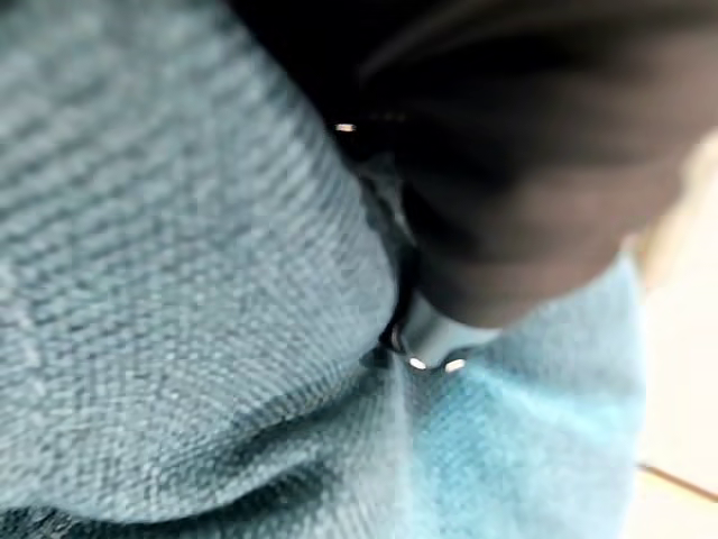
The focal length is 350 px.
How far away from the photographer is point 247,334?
0.060 meters

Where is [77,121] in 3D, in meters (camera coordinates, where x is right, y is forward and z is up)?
(-0.033, 0.040, 0.019)

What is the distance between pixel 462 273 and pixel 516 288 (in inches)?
0.40

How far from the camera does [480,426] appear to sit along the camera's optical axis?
96 millimetres

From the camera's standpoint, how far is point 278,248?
5.7 cm

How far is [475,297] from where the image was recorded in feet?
0.228

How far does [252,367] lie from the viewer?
0.063 m

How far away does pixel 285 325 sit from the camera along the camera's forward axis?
0.063m

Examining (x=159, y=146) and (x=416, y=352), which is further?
(x=416, y=352)

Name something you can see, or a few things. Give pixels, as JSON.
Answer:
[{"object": "woven blue cloth", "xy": [203, 338]}]

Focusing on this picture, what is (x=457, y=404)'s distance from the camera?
94 millimetres

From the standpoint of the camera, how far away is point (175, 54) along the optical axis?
0.041 m

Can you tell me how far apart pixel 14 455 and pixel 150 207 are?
0.135 ft

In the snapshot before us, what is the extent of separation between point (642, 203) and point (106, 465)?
0.093m

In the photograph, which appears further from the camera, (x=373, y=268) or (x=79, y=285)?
(x=373, y=268)

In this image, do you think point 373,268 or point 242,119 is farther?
point 373,268

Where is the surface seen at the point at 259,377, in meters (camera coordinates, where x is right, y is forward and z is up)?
(-0.020, 0.065, -0.016)
